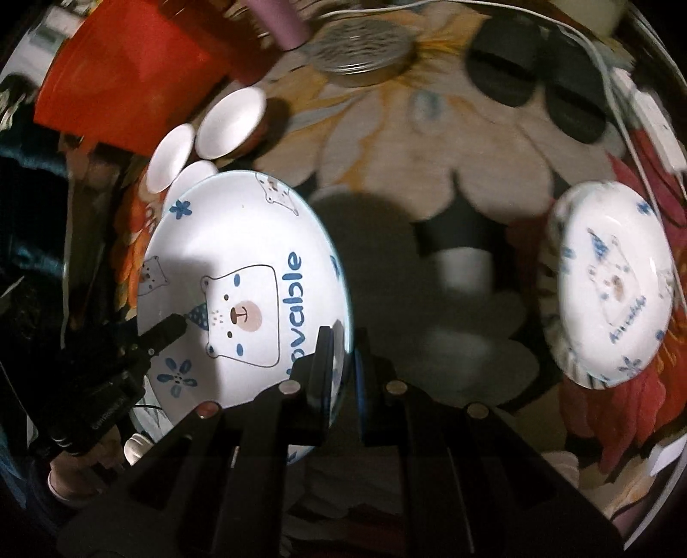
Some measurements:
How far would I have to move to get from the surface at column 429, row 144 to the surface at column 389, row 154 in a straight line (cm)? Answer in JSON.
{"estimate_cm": 4.4}
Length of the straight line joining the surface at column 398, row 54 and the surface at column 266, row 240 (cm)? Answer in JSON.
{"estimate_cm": 27.0}
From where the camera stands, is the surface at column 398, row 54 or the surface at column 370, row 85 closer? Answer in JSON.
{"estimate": "surface at column 398, row 54"}
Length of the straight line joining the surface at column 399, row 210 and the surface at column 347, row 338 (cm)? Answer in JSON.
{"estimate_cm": 17.4}
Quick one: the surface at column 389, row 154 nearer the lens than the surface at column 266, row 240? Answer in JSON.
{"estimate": false}
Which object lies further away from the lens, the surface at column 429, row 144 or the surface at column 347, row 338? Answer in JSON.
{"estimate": "surface at column 429, row 144"}
